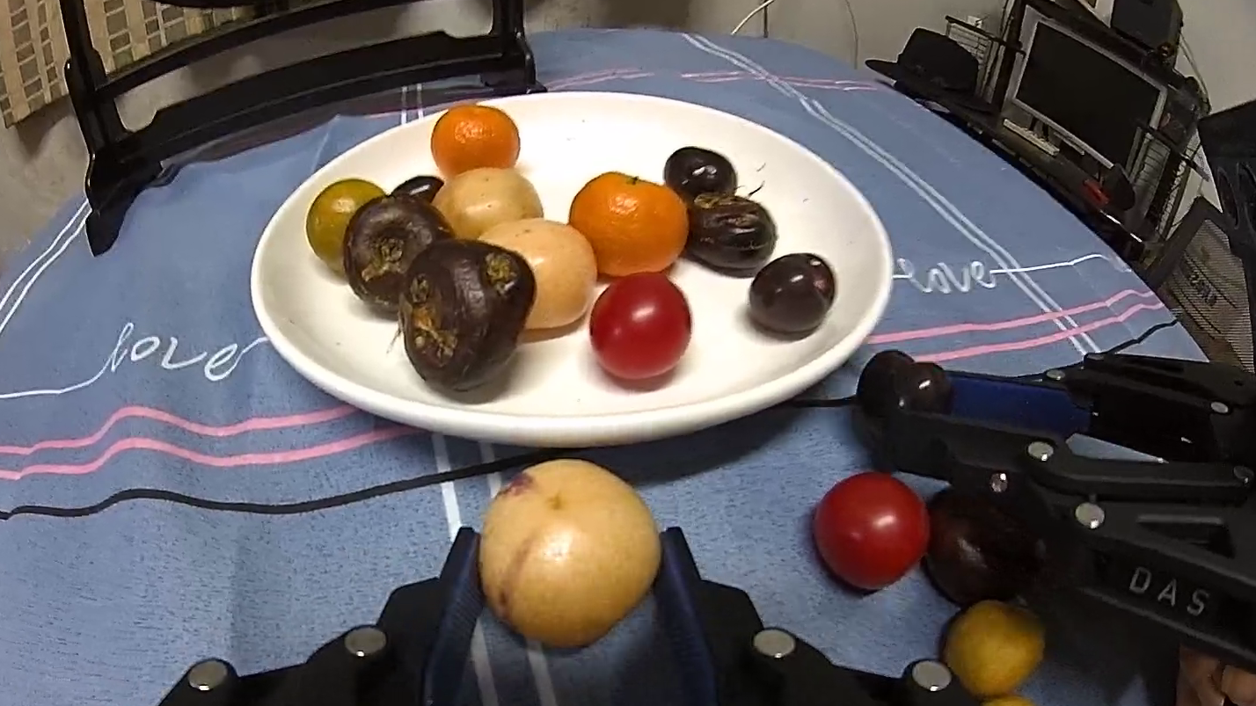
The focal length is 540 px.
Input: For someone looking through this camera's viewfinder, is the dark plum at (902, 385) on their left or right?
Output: right
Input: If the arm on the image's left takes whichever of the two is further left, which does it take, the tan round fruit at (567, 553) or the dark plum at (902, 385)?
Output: the tan round fruit
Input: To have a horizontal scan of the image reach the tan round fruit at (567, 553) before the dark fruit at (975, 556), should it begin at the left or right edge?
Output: left
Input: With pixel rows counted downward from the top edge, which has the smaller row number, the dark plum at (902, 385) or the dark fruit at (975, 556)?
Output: the dark plum
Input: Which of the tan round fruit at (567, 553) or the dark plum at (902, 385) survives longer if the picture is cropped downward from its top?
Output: the tan round fruit
